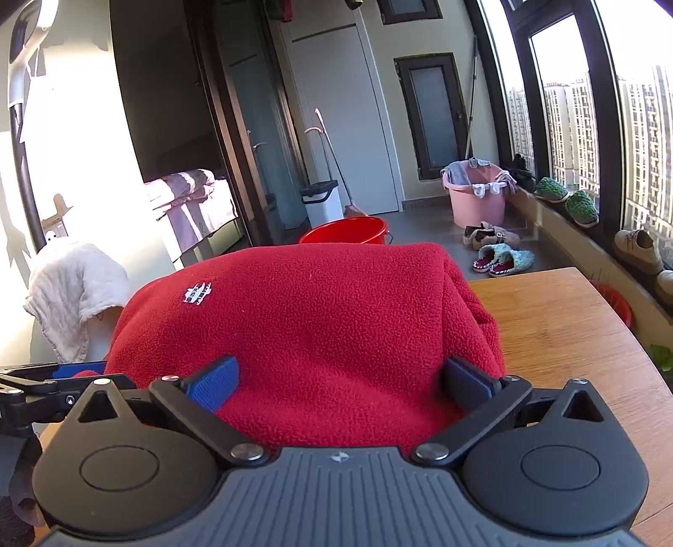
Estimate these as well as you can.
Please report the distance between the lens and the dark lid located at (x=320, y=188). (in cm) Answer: around 191.0cm
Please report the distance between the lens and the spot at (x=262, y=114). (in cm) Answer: around 208.5cm
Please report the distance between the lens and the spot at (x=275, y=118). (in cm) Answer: around 211.0cm
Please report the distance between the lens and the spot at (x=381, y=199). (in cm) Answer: around 244.4cm
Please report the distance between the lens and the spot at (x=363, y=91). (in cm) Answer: around 203.8cm
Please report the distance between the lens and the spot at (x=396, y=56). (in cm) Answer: around 186.9cm
